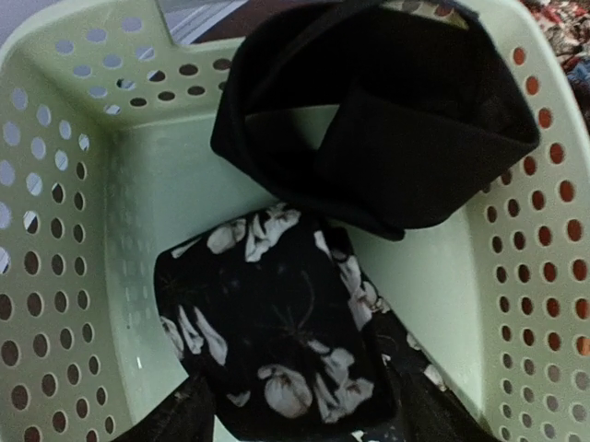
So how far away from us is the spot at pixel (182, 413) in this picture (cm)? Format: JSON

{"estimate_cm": 6.6}

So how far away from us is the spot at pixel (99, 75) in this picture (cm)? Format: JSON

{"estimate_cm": 9.8}

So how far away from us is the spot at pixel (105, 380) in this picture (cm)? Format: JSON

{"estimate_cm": 10.9}

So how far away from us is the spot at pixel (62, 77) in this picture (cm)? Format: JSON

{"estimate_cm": 9.0}

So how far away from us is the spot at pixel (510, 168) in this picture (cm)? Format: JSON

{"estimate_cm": 11.3}

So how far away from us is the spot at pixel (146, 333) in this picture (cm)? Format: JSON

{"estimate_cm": 12.9}

